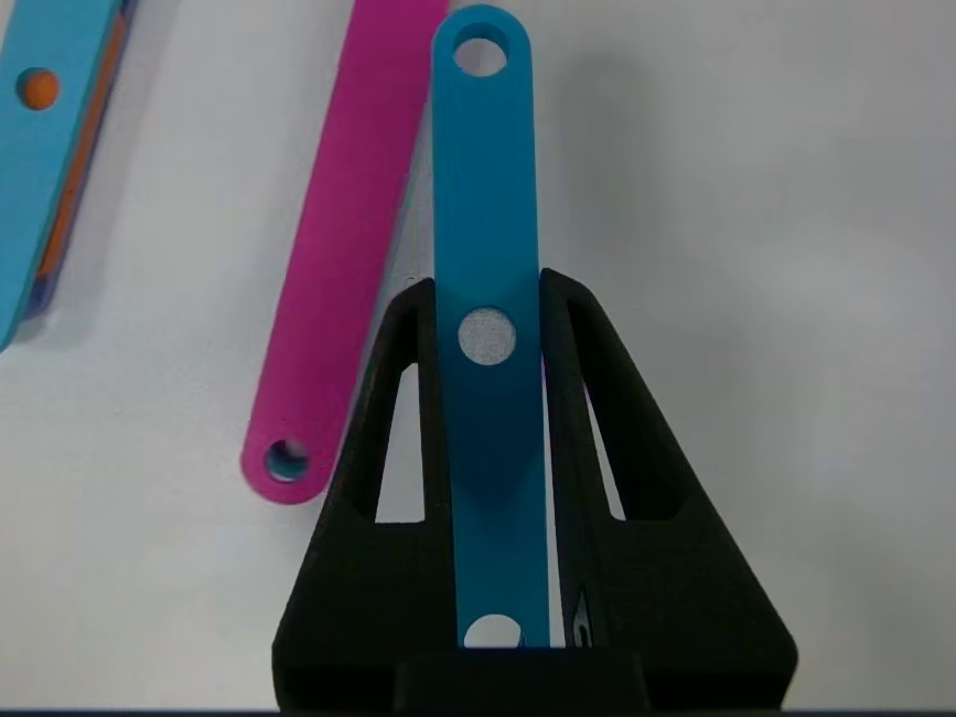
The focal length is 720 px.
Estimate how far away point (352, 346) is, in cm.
15.3
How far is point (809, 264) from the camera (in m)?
0.17
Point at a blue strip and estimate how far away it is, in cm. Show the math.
Location: (483, 106)
Endpoints: (477, 5), (498, 613)
Span in the image = sqrt((498 - 477)**2 + (613 - 5)**2) = 608 px
Actual span ~ 10.8 cm
Depth = focal length * actual span / span in the image = 720 * 10.8 / 608 = 12.8 cm
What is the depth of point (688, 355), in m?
0.16
